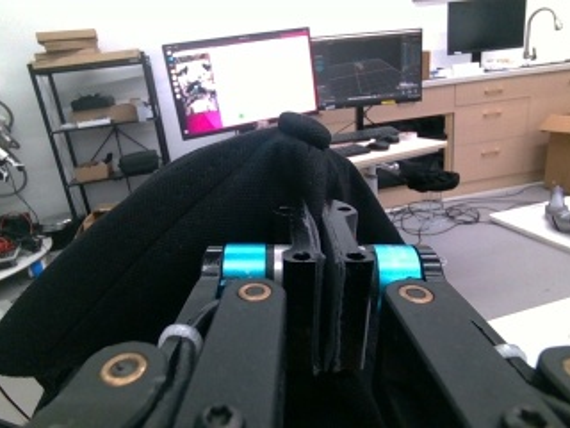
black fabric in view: 1
